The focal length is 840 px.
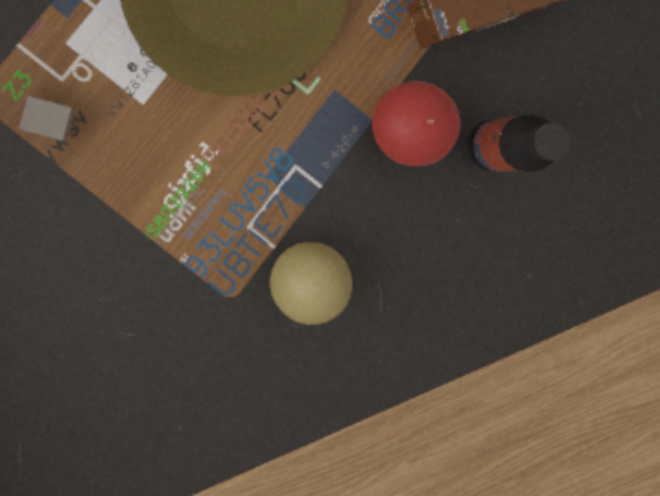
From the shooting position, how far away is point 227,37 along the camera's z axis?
747mm

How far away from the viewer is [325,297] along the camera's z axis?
721 mm

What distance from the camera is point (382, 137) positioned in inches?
29.19

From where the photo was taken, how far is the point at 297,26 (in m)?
0.76

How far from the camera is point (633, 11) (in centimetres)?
83.1

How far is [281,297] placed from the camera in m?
0.73
